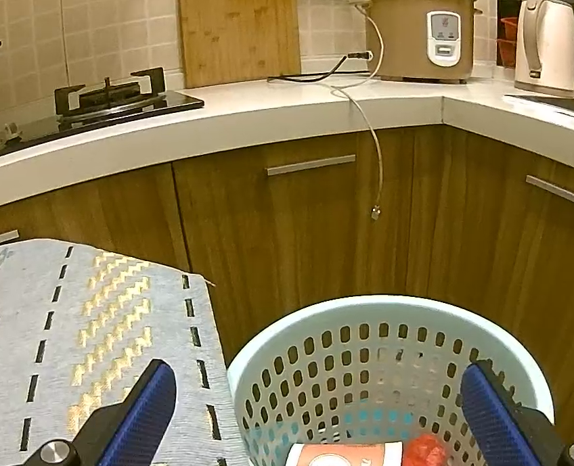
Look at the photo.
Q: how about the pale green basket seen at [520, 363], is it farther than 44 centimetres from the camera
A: No
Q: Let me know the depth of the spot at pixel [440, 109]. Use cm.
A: 64.5
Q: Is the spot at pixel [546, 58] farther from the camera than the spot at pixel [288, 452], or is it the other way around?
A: spot at pixel [546, 58]
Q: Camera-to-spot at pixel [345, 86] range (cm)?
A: 73.6
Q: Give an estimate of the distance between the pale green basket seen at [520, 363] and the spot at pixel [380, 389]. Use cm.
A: 18.0
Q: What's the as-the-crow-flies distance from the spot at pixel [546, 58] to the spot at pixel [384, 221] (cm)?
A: 56.6
